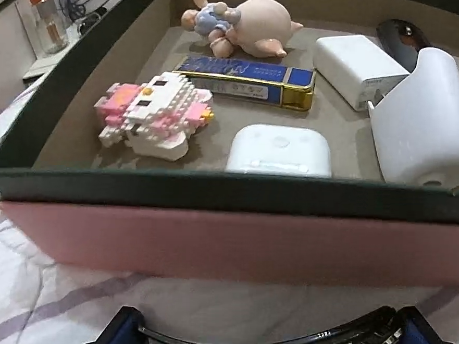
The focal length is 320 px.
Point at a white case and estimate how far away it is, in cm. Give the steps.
Position in the image: (279, 151)
Edges: (231, 146), (330, 153)
Size in pixels = sqrt((330 - 231)^2 + (153 - 146)^2) = 99 px
Actual size: about 4.0 cm
Distance from the camera = focal length * actual size / size in pixels = 320 * 4.0 / 99 = 12.9 cm
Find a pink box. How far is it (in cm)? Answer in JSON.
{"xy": [300, 243], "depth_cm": 8.9}
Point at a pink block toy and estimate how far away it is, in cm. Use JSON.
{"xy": [154, 115], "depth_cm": 12.4}
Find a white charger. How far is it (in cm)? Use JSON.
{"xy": [357, 68], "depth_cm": 15.4}
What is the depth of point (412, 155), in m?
0.113
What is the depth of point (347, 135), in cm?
15.6
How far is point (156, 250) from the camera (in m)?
0.098
